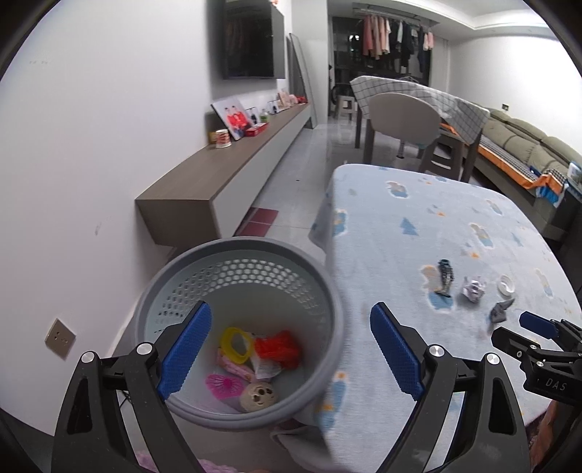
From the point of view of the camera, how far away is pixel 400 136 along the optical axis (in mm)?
905

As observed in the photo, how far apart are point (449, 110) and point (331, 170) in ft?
3.422

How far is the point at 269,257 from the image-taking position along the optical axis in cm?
33.8

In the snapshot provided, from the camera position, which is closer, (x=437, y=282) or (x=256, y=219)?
(x=437, y=282)

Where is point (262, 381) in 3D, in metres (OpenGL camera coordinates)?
(-0.057, -0.266, -0.370)

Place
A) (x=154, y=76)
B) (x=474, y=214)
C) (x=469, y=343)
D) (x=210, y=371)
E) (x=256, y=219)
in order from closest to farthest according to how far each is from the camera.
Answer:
(x=469, y=343) → (x=210, y=371) → (x=474, y=214) → (x=154, y=76) → (x=256, y=219)

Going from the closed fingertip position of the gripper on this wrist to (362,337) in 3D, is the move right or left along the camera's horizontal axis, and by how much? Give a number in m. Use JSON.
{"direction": "right", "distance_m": 0.081}

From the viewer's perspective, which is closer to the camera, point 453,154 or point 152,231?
point 152,231

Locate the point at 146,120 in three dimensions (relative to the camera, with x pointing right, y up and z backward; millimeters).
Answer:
(-520, 442, -587)

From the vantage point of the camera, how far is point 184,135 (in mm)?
827

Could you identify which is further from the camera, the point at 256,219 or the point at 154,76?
the point at 256,219

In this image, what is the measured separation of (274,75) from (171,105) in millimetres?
1417

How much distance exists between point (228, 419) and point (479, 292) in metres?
0.353

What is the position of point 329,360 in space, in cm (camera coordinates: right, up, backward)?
(3.7, -11.3, -19.3)

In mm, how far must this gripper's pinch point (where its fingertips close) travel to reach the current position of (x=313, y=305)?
194

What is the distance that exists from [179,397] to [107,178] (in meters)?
0.650

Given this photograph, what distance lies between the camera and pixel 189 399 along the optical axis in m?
0.201

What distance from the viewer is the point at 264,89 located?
1.680 m

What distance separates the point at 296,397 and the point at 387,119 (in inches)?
44.13

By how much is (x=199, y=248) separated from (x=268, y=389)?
0.290 meters

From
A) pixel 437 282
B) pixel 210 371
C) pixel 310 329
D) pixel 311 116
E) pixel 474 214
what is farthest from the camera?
pixel 311 116

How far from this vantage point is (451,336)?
0.214 metres

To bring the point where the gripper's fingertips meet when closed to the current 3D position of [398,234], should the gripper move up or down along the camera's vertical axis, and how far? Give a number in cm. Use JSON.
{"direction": "up", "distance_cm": 5.2}

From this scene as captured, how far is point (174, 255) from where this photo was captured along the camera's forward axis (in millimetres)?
883

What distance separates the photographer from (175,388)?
6.2 cm

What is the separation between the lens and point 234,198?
29.28 inches

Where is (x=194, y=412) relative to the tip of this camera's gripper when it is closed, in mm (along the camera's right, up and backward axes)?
(-89, -120, -17)
